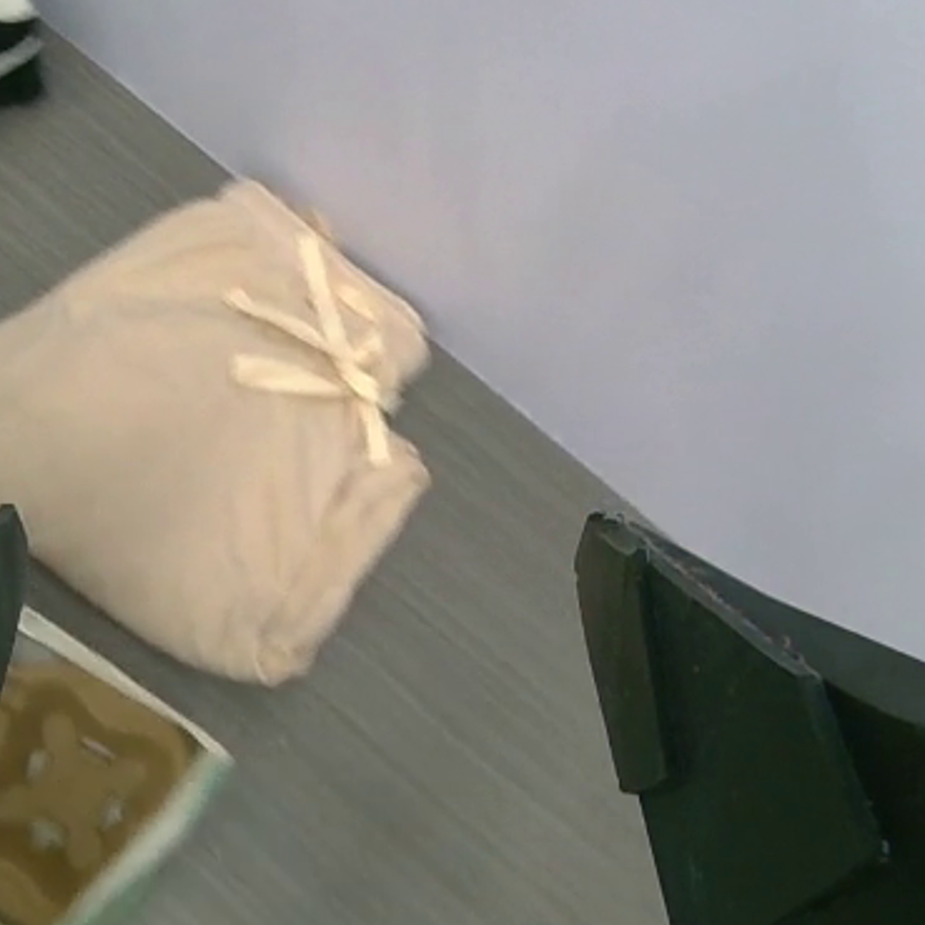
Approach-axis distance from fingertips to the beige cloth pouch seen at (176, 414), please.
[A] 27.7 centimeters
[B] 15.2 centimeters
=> [A] 27.7 centimeters
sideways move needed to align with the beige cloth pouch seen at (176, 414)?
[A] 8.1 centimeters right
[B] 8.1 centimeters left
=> [B] 8.1 centimeters left
